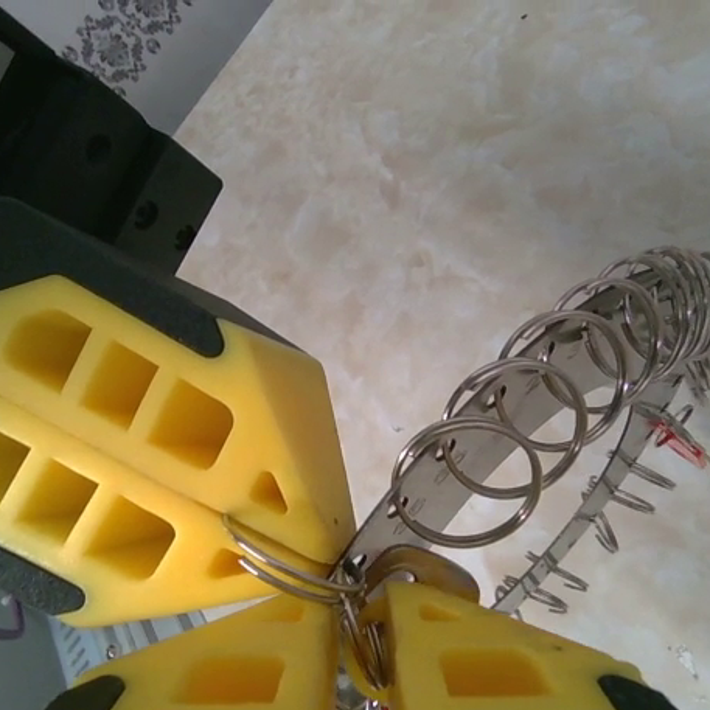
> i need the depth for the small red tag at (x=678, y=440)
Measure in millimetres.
Measured from the camera, the small red tag at (x=678, y=440) is 266 millimeters away.
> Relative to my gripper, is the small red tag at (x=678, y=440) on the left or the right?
With the gripper as reference, the small red tag at (x=678, y=440) sits to the right.
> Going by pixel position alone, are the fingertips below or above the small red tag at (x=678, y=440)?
The fingertips appear below the small red tag at (x=678, y=440) in the frame.
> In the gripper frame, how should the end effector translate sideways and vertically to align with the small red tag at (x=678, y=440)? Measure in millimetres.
In the end effector's frame, pointing the fingers straight at the small red tag at (x=678, y=440) calls for a shift of 140 millimeters to the right and 67 millimeters down.
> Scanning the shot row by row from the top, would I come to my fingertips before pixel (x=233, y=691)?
Yes.
